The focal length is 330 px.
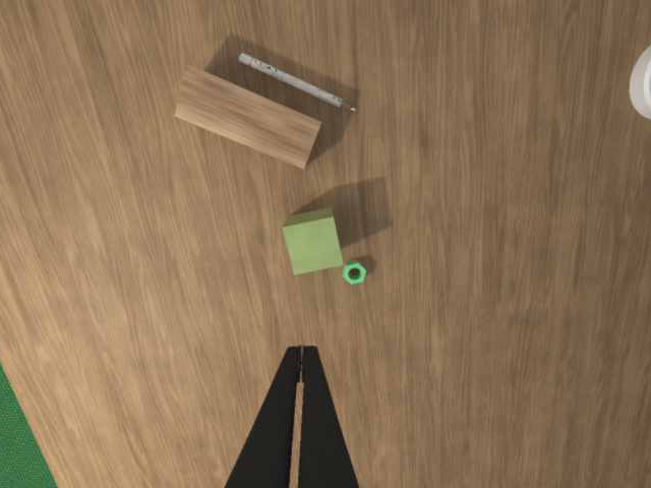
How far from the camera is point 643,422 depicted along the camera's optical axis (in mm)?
510

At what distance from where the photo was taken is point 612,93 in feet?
1.221

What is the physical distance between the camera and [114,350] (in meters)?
0.452

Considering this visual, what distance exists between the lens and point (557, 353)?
0.470 meters

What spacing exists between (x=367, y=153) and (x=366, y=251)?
120mm

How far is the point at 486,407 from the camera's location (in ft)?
1.623

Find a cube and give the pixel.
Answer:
(312, 241)

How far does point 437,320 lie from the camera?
1.478 feet

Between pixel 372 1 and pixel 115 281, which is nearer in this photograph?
pixel 372 1

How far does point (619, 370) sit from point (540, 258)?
0.229 metres

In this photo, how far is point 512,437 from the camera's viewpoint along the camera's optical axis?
51.3 cm

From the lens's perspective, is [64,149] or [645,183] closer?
[64,149]

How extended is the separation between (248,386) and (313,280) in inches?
7.44

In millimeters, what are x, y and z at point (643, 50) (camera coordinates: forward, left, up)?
(360, -346, 211)

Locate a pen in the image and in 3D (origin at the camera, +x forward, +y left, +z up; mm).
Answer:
(293, 81), at (354, 34, 173)

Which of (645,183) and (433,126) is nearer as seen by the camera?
(433,126)

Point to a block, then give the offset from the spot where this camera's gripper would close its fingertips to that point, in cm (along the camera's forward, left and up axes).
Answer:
(246, 117), offset (14.9, 6.6, 18.6)

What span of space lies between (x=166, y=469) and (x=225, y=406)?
0.155m

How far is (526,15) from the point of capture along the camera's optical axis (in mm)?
348

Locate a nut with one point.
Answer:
(354, 278)

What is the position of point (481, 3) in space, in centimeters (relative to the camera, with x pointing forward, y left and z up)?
(34.4, -16.2, 25.0)
